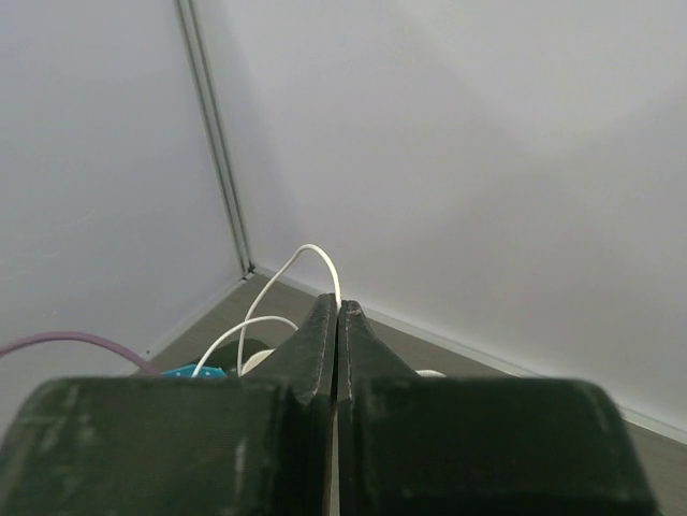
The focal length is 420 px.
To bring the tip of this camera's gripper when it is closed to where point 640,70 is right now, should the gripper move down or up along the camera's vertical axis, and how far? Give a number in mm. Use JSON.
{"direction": "up", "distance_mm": 226}

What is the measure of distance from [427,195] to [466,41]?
237 millimetres

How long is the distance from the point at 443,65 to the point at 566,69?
0.508 ft

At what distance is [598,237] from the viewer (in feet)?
1.92

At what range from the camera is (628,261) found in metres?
0.58

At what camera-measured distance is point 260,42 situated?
718 mm

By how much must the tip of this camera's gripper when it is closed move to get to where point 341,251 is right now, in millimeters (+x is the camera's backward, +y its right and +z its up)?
(-736, -4, 31)

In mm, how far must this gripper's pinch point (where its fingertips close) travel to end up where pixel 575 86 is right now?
506

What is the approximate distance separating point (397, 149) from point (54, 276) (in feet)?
2.00

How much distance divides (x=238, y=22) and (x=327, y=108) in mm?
217

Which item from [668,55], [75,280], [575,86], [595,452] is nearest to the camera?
[595,452]

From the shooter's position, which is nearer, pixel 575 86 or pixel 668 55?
pixel 668 55

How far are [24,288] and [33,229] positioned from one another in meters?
0.10

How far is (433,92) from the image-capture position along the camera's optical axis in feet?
1.98

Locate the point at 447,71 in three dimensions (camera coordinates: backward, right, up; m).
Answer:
(-0.577, 0.141, 0.256)

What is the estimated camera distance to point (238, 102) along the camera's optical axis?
82.0 cm

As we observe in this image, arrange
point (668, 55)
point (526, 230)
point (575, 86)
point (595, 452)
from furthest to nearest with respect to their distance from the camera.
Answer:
point (526, 230) > point (575, 86) > point (668, 55) > point (595, 452)

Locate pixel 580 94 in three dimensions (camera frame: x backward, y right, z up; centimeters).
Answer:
(-50.6, 28.6, 19.8)

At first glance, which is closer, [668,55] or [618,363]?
[668,55]

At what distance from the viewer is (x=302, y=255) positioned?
0.97 metres

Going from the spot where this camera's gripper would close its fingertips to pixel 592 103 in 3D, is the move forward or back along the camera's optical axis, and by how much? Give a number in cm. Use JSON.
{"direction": "forward", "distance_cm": 35.6}

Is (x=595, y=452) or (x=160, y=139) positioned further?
(x=160, y=139)

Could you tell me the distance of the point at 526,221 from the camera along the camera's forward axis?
2.068ft

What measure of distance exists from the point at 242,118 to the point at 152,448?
880 millimetres

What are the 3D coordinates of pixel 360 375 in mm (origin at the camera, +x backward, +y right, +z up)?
(-80, 3, -22)

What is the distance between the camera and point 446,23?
546 mm

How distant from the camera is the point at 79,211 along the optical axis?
702 millimetres
